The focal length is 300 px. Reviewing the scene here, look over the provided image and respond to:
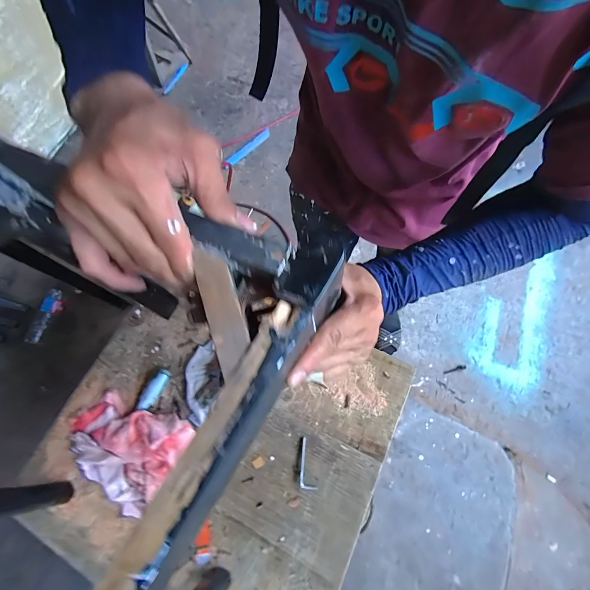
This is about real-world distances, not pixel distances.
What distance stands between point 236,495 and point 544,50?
25.56 inches

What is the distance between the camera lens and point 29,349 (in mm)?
1296

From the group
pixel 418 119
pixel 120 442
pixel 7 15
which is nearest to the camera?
pixel 418 119

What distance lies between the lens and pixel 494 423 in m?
1.06

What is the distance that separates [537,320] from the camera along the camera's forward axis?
1192mm

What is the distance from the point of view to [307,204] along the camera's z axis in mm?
628

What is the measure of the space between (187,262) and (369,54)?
22.7cm

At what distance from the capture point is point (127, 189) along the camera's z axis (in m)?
0.17

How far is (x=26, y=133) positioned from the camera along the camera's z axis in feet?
4.54

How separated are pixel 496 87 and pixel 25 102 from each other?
1901mm

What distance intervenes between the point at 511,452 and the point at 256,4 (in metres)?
2.95

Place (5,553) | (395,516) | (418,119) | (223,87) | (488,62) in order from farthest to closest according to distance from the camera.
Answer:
(223,87) → (5,553) → (395,516) → (418,119) → (488,62)

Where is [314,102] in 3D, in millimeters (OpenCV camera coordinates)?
(30, -292, 461)

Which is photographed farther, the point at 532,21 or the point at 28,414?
the point at 28,414

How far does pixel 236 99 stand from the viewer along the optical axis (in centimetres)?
165.1

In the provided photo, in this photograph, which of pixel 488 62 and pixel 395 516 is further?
pixel 395 516

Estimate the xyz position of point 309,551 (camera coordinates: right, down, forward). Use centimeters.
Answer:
(2.3, 41.1, 48.6)

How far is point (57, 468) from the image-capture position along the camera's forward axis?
0.57 metres

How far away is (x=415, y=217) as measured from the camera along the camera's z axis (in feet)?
1.72

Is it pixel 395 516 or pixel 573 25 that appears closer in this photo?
pixel 573 25

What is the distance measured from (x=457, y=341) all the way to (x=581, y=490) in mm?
583

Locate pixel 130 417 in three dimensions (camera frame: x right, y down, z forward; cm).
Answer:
(-30.5, 22.8, 56.3)

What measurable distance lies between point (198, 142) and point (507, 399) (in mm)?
1313
